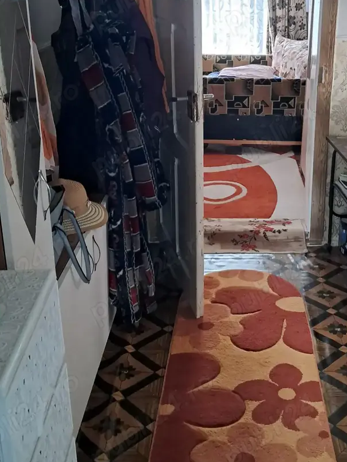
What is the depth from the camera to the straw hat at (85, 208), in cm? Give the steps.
Opposite edges: (60, 178), (97, 228)
Actual span parallel to the image plane ≈ 24.4 cm
Span in pixels = √((97 − 60)² + (228 − 178)²) = 62 px
Focal length ≈ 600 px
Depth = focal length × actual span ÷ span in pixels = 600 × 24.4 ÷ 62 = 236.1 cm
